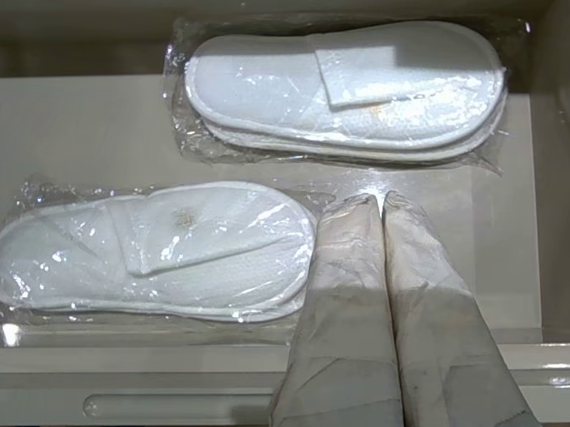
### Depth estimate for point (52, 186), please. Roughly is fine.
486 millimeters, roughly.

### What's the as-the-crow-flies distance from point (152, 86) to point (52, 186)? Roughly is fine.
Approximately 124 millimeters.

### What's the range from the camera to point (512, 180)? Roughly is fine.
I'd say 436 millimeters.

